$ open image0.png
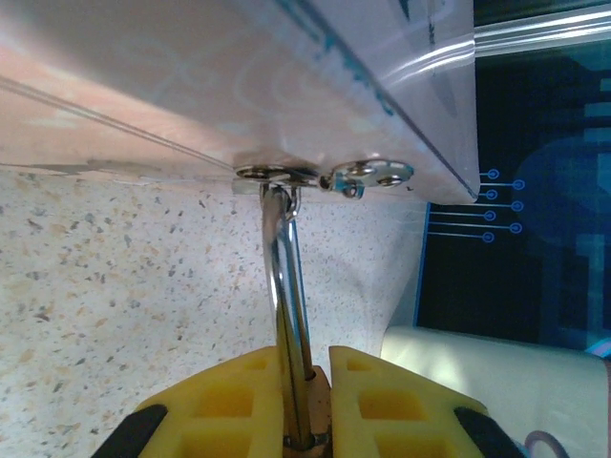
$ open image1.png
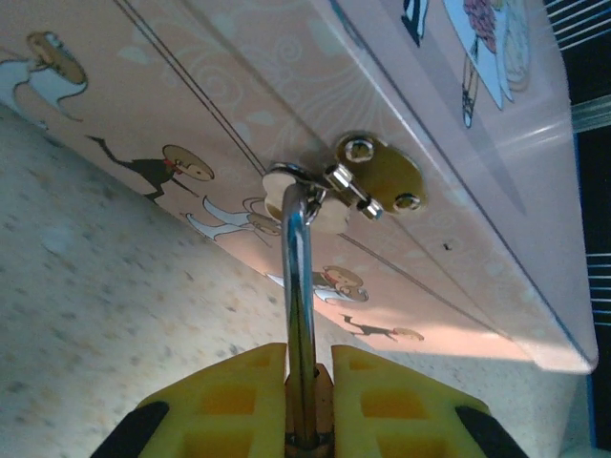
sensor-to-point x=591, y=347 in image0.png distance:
512 mm
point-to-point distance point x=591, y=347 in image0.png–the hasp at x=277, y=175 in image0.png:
627 mm
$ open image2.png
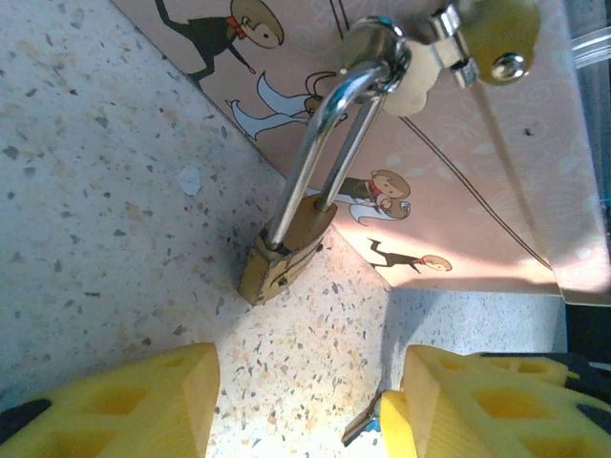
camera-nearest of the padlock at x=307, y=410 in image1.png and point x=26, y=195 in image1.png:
The padlock at x=307, y=410 in image1.png
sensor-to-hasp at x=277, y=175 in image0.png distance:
65 mm
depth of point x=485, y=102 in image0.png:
663 mm
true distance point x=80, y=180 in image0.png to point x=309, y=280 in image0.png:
160 mm
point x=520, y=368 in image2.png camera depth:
143 mm
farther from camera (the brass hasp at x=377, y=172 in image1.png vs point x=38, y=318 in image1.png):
Point x=38, y=318 in image1.png
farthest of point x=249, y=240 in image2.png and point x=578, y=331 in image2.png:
Point x=578, y=331 in image2.png
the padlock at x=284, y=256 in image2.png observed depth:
94 mm
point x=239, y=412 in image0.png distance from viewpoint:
71 mm
